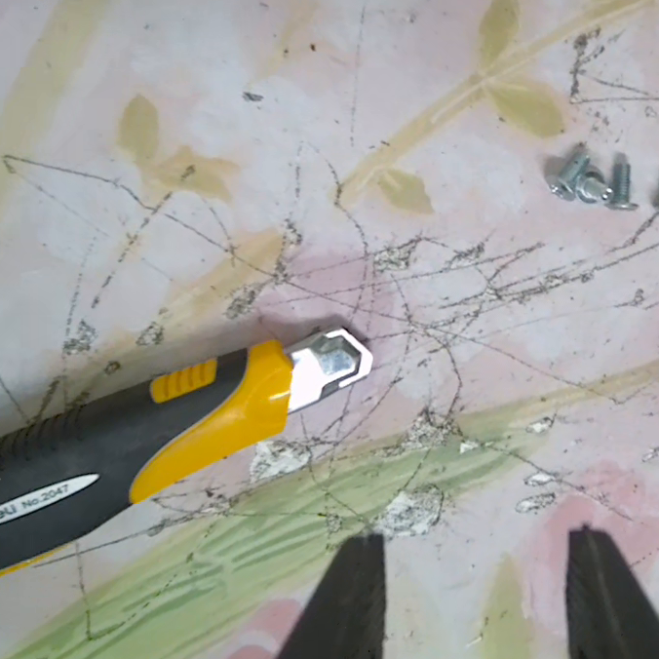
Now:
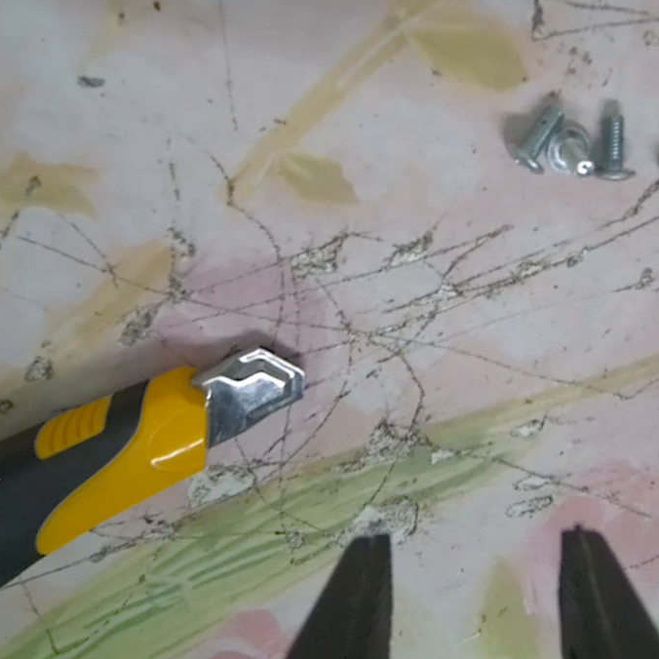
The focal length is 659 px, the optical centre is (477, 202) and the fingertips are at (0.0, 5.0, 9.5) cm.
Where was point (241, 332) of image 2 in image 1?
[324, 315]
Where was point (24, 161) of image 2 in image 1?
[186, 152]
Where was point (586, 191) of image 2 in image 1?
[600, 222]
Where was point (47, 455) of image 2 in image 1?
[162, 400]
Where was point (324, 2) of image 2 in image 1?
[430, 59]
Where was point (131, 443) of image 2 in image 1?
[232, 397]
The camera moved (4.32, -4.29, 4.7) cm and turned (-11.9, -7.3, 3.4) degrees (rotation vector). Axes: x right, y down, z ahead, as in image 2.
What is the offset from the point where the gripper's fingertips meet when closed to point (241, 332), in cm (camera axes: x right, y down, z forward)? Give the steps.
Match in image 1: (324, 315)
Lens distortion: small
With the camera's turn undone = (324, 315) rotated by (11.9, 7.3, -3.4) degrees = (415, 182)
Parallax in x = 415 - 241 = 174 px
Pixels from centre = 415 - 477 = -62 px
Depth = (focal length * move right - pixels from centre * move ahead) / parallax = (659 * 4.32 - (-62) * 4.7) / 174 = (2846.88 - (-291.4)) / 174 = 3138.28 / 174 = 18.0 cm
Right of the camera: about -6.4 cm
Down from the camera: about 3.3 cm
From the fingertips = (right, down, depth) - fingertips = (-6.4, 3.3, 18.0) - (0.0, 5.0, 9.5) = (-6.4, -1.7, 8.5) cm
If I closed now, would that point be between the fingertips? no
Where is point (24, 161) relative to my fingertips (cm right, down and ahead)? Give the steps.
Match in image 1: (186, 152)
Lens distortion: small
With the camera's turn undone = (186, 152) rotated by (11.9, 7.3, -3.4) degrees = (267, 31)
Parallax in x = 267 - 24 = 243 px
Pixels from centre = 267 - 477 = -210 px
Depth = (focal length * move right - pixels from centre * move ahead) / parallax = (659 * 4.32 - (-210) * 4.7) / 243 = (2846.88 - (-987)) / 243 = 3833.88 / 243 = 15.8 cm
Right of the camera = (x - centre x) * depth / focal length = (24 - 477) * 15.8 / 659 = -10.9 cm
Down from the camera = (y - centre y) * depth / focal length = (161 - 202) * 15.8 / 659 = -1.0 cm
From the fingertips = (right, down, depth) - fingertips = (-10.9, -1.0, 15.8) - (0.0, 5.0, 9.5) = (-10.9, -6.0, 6.3) cm
If I closed now, would that point be between the fingertips? no
